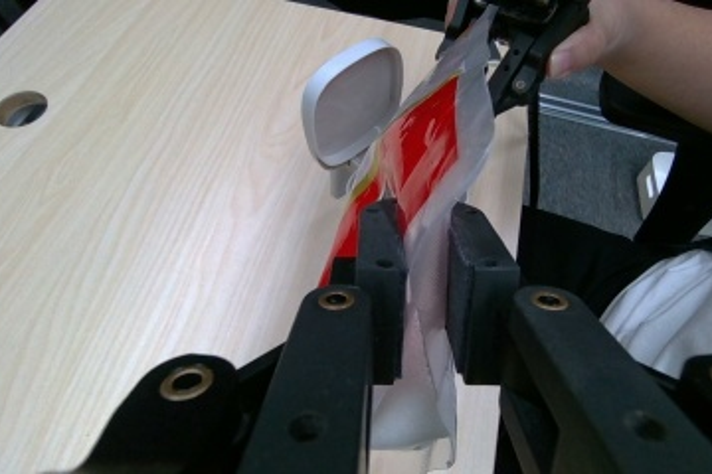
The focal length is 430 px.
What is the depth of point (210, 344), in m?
0.34
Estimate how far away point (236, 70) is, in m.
0.47
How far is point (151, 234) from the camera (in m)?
0.38
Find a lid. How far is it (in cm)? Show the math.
Location: (353, 89)
Edges: (309, 142), (399, 53)
Apparent span = √((399 − 309)² + (142 − 53)²) = 127 px
Physical span ≈ 7.8 cm
Depth = focal length × physical span ÷ apparent span = 430 × 7.8 ÷ 127 = 26.4 cm
